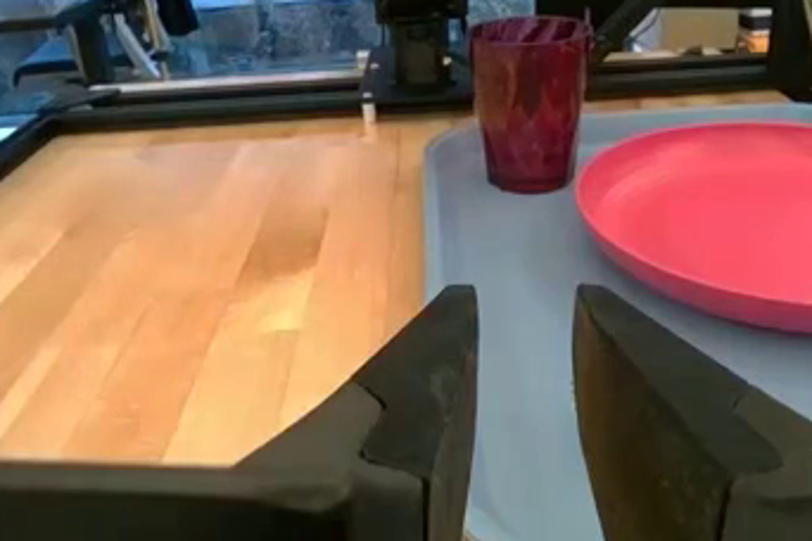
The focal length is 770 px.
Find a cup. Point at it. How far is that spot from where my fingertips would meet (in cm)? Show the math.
Where the fingertips would meet: pixel (522, 318), depth ≈ 11.0 cm
Cup: pixel (525, 48), depth ≈ 51.7 cm
Forward = object depth − fingertip depth = 51.7 − 11.0 = 40.7 cm
Right of the fingertips ≈ 4.0 cm
Down from the fingertips ≈ -11.0 cm
Total distance = √(forward² + right² + down²) = √(40.7² + 4.0² + (-11.0)²) = 42.3 cm
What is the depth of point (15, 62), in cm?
343.7
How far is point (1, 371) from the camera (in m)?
0.401
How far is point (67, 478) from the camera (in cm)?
3.6
